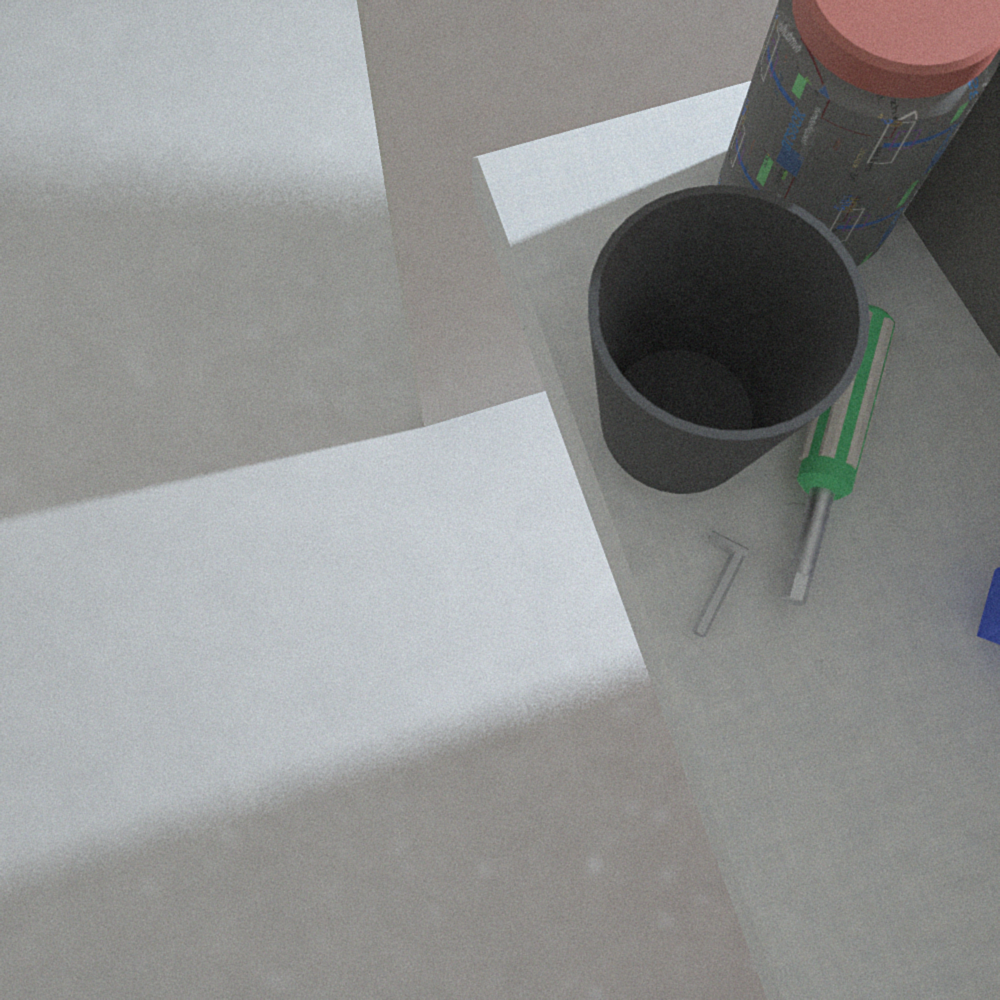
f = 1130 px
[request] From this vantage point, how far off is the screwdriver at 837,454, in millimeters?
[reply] 414
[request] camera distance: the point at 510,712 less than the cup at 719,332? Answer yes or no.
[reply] No
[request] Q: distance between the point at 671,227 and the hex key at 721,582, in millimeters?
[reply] 130
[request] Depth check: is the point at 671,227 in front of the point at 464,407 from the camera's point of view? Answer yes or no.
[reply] Yes
